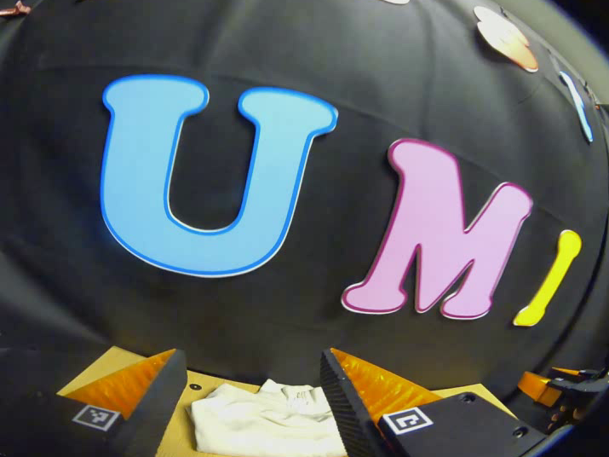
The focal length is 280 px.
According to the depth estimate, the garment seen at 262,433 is 0.368 metres from the camera.
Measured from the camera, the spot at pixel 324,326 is 0.433 metres away.
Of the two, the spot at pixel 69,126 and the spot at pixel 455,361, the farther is the spot at pixel 455,361.
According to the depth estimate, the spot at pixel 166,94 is 0.304 metres from the camera.
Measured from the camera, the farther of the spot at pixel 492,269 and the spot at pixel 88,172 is the spot at pixel 492,269.
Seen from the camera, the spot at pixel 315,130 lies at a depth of 0.338 metres.
